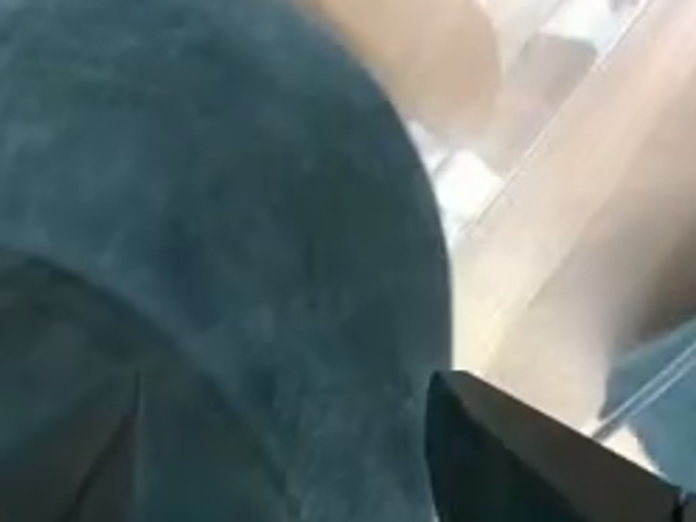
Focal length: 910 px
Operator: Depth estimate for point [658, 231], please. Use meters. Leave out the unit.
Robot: 0.23
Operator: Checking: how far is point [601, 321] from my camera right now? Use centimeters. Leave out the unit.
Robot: 25
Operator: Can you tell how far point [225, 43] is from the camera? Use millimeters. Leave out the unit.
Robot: 188
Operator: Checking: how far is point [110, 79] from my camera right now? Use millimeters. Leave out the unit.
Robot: 176
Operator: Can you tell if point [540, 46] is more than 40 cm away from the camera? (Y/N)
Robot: N.
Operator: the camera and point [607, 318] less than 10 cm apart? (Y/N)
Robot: N.
